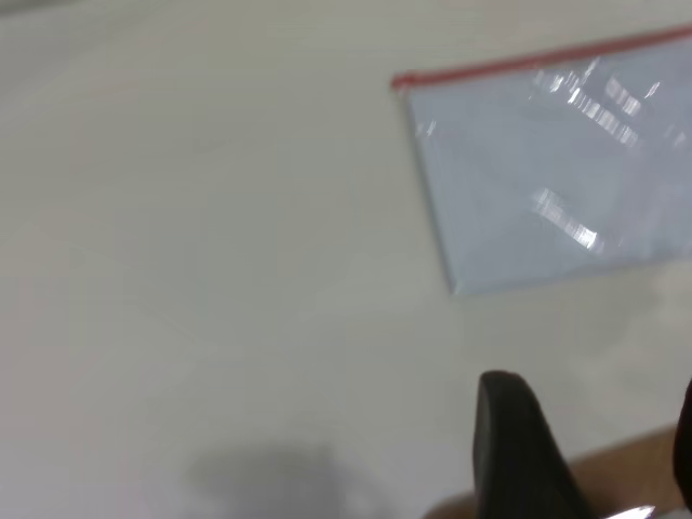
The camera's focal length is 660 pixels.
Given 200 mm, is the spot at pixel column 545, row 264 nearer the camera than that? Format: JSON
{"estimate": false}
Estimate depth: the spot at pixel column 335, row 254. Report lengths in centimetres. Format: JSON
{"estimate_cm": 48.4}
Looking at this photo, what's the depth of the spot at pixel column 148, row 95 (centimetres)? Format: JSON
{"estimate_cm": 50.5}
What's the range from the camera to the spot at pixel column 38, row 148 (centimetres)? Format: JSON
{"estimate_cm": 49.1}
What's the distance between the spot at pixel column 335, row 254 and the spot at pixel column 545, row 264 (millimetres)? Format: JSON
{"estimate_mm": 153}
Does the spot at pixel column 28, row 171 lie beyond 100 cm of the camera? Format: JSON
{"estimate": false}
